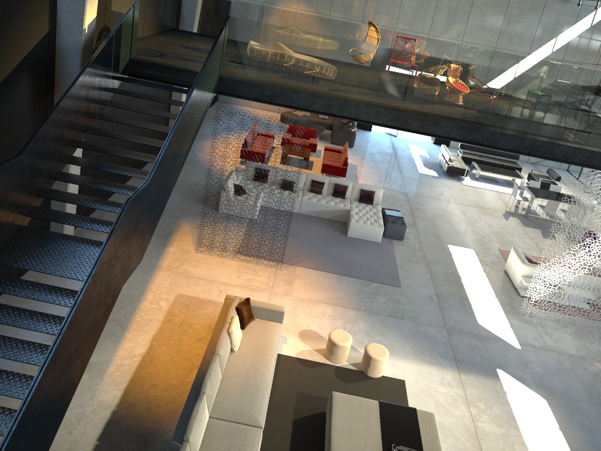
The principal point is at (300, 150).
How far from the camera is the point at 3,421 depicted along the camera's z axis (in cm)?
522

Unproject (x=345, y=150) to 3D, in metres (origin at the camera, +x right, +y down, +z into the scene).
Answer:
(1.49, -0.01, 17.12)

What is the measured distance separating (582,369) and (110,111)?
10.9 meters

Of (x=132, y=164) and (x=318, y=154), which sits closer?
(x=132, y=164)

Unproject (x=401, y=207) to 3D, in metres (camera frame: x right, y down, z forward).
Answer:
(3.01, 1.71, 15.32)

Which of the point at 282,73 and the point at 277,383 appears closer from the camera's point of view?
the point at 277,383

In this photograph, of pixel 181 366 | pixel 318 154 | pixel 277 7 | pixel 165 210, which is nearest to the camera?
pixel 181 366

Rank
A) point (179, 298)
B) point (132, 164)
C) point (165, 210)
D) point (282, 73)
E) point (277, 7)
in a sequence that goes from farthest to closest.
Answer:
point (277, 7) > point (282, 73) > point (132, 164) > point (165, 210) > point (179, 298)

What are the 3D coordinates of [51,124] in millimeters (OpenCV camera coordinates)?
(-3562, -363, 7364)

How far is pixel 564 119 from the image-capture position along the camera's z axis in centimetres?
1218

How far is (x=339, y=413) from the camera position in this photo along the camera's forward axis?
704cm

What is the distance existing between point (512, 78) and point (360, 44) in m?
7.64

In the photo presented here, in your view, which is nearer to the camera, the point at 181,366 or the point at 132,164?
the point at 181,366

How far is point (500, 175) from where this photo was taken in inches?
749

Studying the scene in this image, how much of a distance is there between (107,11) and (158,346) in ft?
54.3

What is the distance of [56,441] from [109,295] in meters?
2.03

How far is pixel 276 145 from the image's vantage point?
1868cm

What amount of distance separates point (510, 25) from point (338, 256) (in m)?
14.2

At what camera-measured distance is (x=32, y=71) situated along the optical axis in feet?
26.9

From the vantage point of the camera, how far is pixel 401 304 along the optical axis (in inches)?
414

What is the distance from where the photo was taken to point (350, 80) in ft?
50.9

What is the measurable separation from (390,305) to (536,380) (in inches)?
112

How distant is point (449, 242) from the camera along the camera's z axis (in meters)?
13.7
